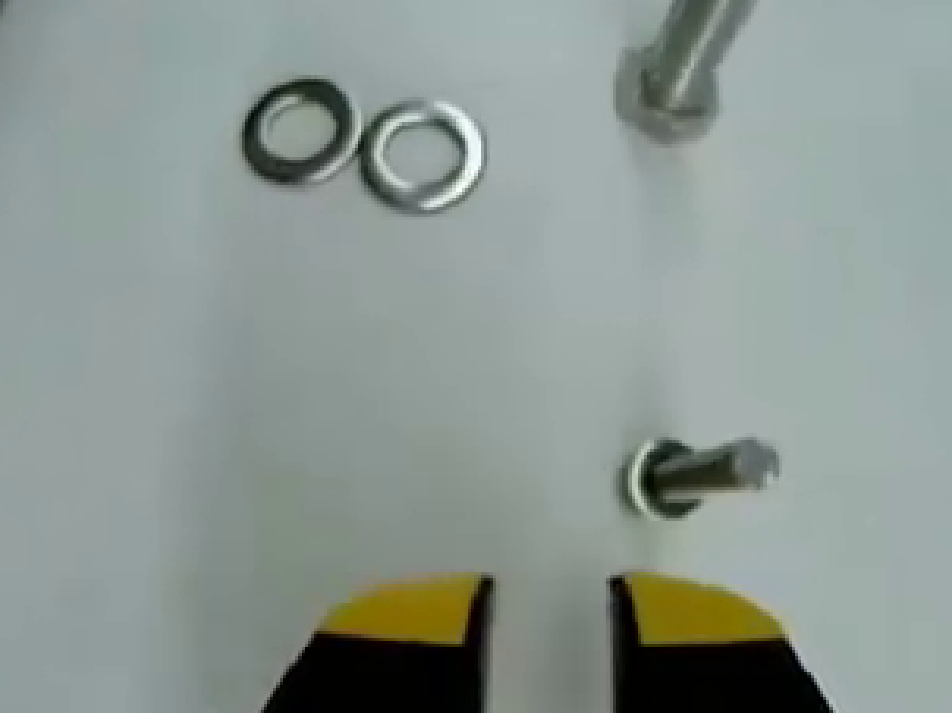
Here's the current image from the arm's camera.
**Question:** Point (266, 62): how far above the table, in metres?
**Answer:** 0.000 m

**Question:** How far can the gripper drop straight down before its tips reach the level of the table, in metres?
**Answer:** 0.025 m

